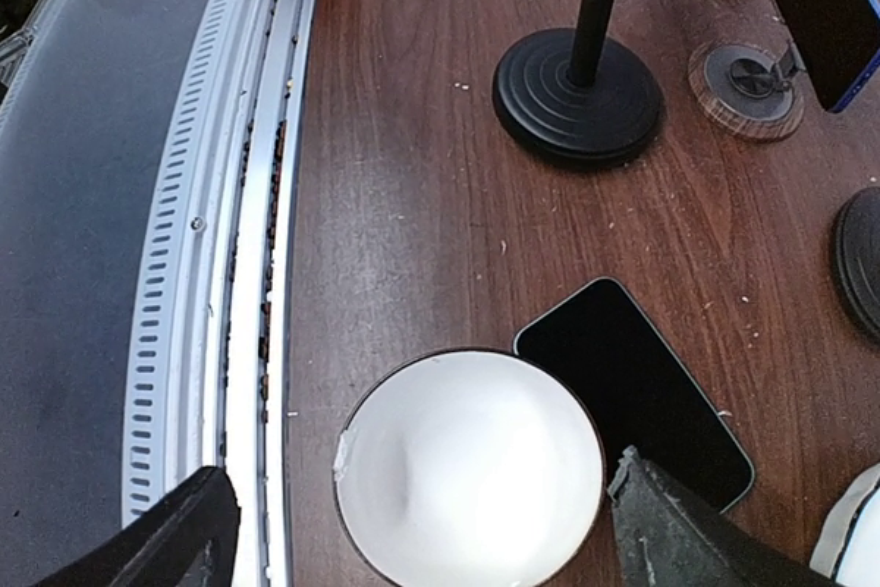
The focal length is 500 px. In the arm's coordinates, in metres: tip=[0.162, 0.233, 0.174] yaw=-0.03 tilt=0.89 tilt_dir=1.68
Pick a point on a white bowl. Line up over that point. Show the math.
White bowl: at (467, 473)
Where the gripper would land: (471, 478)
Offset right in the picture ≈ -0.001 m
Offset up in the picture ≈ 0.002 m
Picture right, in the arm's axes = (cos(yaw), sin(yaw)) = (cos(-0.03), sin(-0.03)) = (1.000, -0.030)
Picture up, in the arm's axes = (-sin(yaw), cos(yaw)) = (0.030, 1.000)
Move = offset right × picture right + offset up × picture up = -0.001 × (1.000, -0.030) + 0.002 × (0.030, 1.000) = (-0.001, 0.002) m
Target = tip + move = (0.162, 0.233) + (-0.001, 0.002) = (0.161, 0.235) m
Length of the move = √((-0.001)² + 0.002²) = 0.002 m
Lined up before moving (within 0.02 m)? 0.002 < 0.02, so yes
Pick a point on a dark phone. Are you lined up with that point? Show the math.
Dark phone: at (826, 3)
Where the gripper would land: (471, 478)
Offset right in the picture ≈ 0.226 m
Offset up in the picture ≈ 0.208 m
Picture right, in the arm's axes = (cos(yaw), sin(yaw)) = (cos(-0.03), sin(-0.03)) = (1.000, -0.030)
Picture up, in the arm's axes = (-sin(yaw), cos(yaw)) = (0.030, 1.000)
Move = offset right × picture right + offset up × picture up = 0.226 × (1.000, -0.030) + 0.208 × (0.030, 1.000) = (0.232, 0.201) m
Target = tip + move = (0.162, 0.233) + (0.232, 0.201) = (0.394, 0.434) m
Length of the move = √(0.232² + 0.201²) = 0.307 m
Lined up (within 0.02 m)? 0.307 ≥ 0.02, so no
